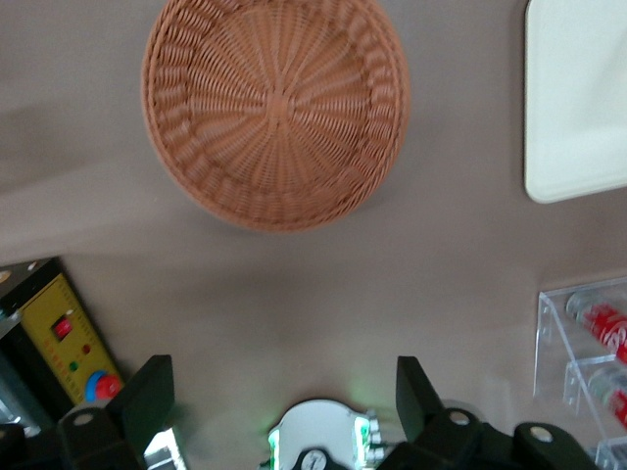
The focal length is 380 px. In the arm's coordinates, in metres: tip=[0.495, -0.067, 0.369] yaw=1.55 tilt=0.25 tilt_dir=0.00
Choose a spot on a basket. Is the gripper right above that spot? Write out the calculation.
Basket: at (274, 109)
Spot straight below the gripper: (302, 169)
Gap right in the image ≈ -0.032 m
Gap up in the image ≈ 0.074 m
Image right, in the arm's axes = (cos(yaw), sin(yaw)) = (cos(1.55), sin(1.55)) = (0.021, 1.000)
Image up, in the arm's axes = (-sin(yaw), cos(yaw)) = (-1.000, 0.021)
Move = gap right × image right + gap up × image up = -0.032 × (0.021, 1.000) + 0.074 × (-1.000, 0.021) = (-0.075, -0.030) m
New position = tip + move = (0.495, -0.067) + (-0.075, -0.030) = (0.420, -0.097) m
Distance to move = √((-0.075)² + (-0.030)²) = 0.081 m
Lined up (within 0.02 m)? 0.081 ≥ 0.02, so no
